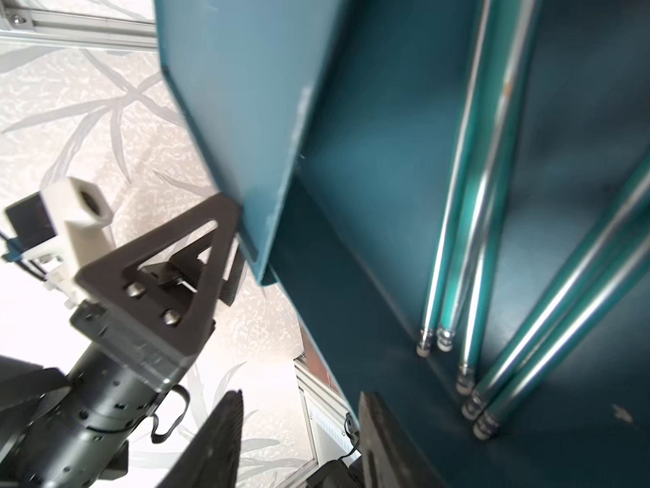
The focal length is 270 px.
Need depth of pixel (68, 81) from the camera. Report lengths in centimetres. 45 cm
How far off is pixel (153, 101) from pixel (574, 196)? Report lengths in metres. 0.66 m
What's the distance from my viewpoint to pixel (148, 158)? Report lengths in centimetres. 53 cm
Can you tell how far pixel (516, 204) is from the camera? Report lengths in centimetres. 11 cm
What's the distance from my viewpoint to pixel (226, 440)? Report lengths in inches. 3 in
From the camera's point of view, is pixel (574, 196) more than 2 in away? yes
